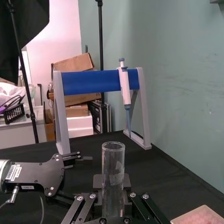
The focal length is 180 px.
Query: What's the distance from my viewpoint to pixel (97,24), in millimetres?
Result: About 1863 millimetres
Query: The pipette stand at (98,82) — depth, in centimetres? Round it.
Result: About 57 centimetres
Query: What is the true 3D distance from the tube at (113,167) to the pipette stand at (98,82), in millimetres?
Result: About 455 millimetres
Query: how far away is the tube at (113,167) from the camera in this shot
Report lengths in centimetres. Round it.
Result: About 14 centimetres
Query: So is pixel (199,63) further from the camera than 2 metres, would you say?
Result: No
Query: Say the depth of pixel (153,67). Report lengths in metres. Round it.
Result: About 1.09 metres
